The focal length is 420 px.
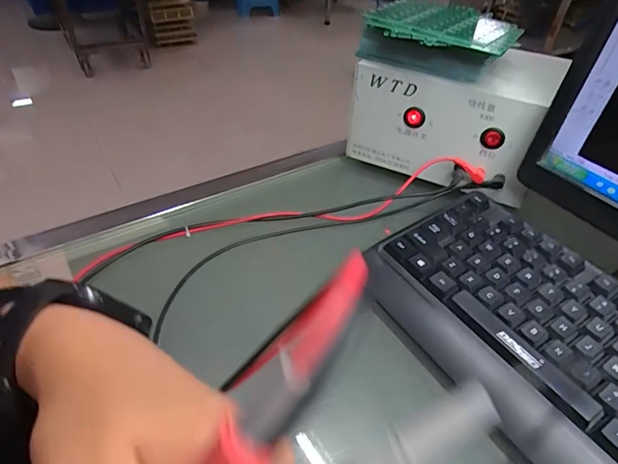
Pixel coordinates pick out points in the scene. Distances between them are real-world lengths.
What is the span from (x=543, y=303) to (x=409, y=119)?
22.9 centimetres

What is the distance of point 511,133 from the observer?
0.408 m

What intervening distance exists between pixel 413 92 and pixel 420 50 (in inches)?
1.76

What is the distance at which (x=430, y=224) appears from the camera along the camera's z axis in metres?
0.378

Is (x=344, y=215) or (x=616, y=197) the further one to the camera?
(x=344, y=215)

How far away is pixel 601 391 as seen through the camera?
26.5 centimetres

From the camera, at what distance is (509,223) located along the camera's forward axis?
37.7 cm

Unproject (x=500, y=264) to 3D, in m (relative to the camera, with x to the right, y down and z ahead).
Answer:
(0.156, 0.027, 0.344)

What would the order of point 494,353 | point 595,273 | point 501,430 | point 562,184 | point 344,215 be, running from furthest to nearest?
point 344,215
point 562,184
point 595,273
point 494,353
point 501,430

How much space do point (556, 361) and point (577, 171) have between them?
168 millimetres

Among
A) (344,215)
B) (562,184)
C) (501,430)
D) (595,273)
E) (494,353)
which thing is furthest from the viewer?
(344,215)

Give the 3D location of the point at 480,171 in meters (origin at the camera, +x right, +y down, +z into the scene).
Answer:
(0.179, -0.063, 0.440)

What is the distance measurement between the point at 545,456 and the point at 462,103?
1.001 ft

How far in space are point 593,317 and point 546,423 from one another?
0.093 m

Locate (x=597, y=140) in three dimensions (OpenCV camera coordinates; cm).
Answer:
(33.8, -10.7, 49.3)

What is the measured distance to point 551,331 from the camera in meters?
0.297

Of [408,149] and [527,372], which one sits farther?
[408,149]

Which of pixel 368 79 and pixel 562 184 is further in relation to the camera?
pixel 368 79

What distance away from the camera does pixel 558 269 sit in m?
0.336

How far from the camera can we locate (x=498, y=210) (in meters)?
0.405

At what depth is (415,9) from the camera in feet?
1.446

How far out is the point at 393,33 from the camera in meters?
0.391

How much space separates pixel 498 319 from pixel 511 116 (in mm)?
205
